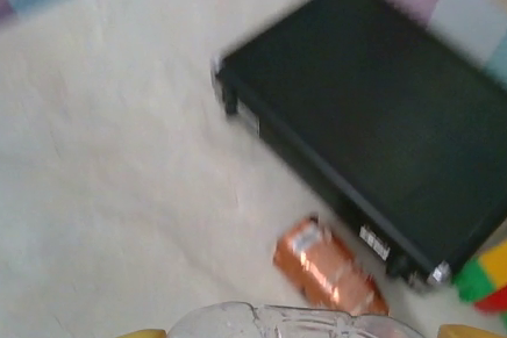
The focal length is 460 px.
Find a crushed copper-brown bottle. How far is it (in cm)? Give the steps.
Position in the image: (320, 265)
Endpoints: (307, 300), (354, 258)
Span in the image = sqrt((354 - 307)**2 + (300 - 258)**2) = 63 px
Actual span ~ 5.1 cm
Depth = focal length * actual span / span in the image = 460 * 5.1 / 63 = 37.2 cm
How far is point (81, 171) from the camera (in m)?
0.457
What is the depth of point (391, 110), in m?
0.423
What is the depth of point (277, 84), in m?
0.431
